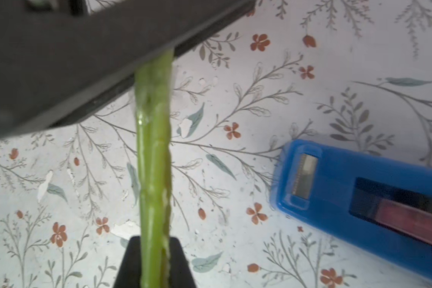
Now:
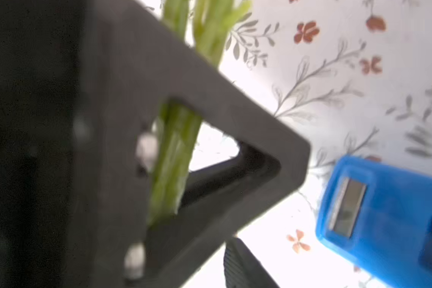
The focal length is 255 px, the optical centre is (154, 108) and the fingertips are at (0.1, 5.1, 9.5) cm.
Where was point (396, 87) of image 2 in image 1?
[324, 89]
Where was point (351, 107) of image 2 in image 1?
[294, 103]
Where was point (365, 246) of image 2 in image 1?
[316, 204]
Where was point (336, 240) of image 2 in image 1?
[298, 202]
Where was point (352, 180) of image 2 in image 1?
[308, 154]
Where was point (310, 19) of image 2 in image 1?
[263, 32]
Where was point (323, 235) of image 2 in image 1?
[284, 201]
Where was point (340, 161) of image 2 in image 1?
[291, 144]
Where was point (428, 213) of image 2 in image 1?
[353, 176]
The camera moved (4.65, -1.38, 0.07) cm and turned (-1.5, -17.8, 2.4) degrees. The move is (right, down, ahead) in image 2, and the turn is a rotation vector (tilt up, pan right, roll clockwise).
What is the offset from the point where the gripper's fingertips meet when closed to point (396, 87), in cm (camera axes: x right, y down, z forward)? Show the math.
In image 1: (324, 89)
Lens distortion: small
Without the rotation = (324, 89) rotated by (1.5, 17.8, -2.4) degrees = (474, 63)
Parallax in x = 474 - 396 = 78 px
Pixels from centre = 474 - 154 = 320 px
Depth = (focal length × move right - pixels from centre × move ahead) / parallax = (255 × 4.65 - 320 × 0.07) / 78 = (1185.75 - 22.4) / 78 = 1163.35 / 78 = 14.9 cm
Right of the camera = (x - centre x) × depth / focal length = (396 - 154) × 14.9 / 255 = 14.1 cm
Down from the camera = (y - centre y) × depth / focal length = (87 - 108) × 14.9 / 255 = -1.2 cm
Offset = (right, down, depth) - fingertips = (14.1, -1.2, 14.9) - (0.1, 5.1, 9.5) = (14.0, -6.3, 5.4) cm
Between the fingers? no
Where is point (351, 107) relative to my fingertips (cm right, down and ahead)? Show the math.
In image 1: (294, 103)
Lens distortion: small
Without the rotation = (294, 103) rotated by (1.5, 17.8, -2.4) degrees = (423, 84)
Parallax in x = 423 - 351 = 72 px
Pixels from centre = 423 - 154 = 269 px
Depth = (focal length × move right - pixels from centre × move ahead) / parallax = (255 × 4.65 - 269 × 0.07) / 72 = (1185.75 - 18.83) / 72 = 1166.92 / 72 = 16.2 cm
Right of the camera = (x - centre x) × depth / focal length = (351 - 154) × 16.2 / 255 = 12.5 cm
Down from the camera = (y - centre y) × depth / focal length = (107 - 108) × 16.2 / 255 = -0.1 cm
Offset = (right, down, depth) - fingertips = (12.5, -0.1, 16.2) - (0.1, 5.1, 9.5) = (12.4, -5.2, 6.7) cm
Between the fingers? no
